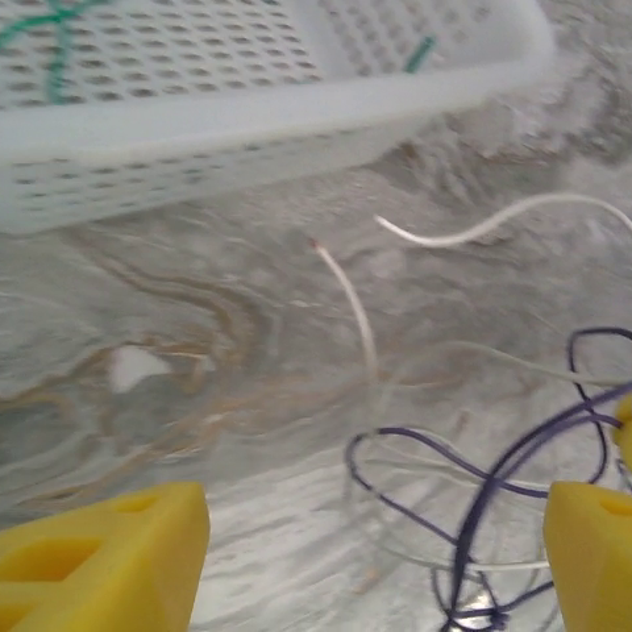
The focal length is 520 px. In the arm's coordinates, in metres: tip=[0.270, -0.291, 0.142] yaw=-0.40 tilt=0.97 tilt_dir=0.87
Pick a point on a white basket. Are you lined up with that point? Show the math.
White basket: at (199, 98)
Where the gripper would land if it went straight down: (244, 541)
Gap right in the picture ≈ -0.043 m
Gap up in the picture ≈ 0.102 m
Picture right, in the arm's axes = (cos(yaw), sin(yaw)) = (cos(-0.40), sin(-0.40)) = (0.921, -0.389)
Picture up, in the arm's axes = (-sin(yaw), cos(yaw)) = (0.389, 0.921)
Move = gap right × picture right + gap up × picture up = -0.043 × (0.921, -0.389) + 0.102 × (0.389, 0.921) = (0.000, 0.111) m
Goal = tip + move = (0.270, -0.291) + (0.000, 0.111) = (0.270, -0.180) m
Length of the move = √(0.000² + 0.111²) = 0.111 m
Lined up (within 0.02 m)? 0.111 ≥ 0.02, so no
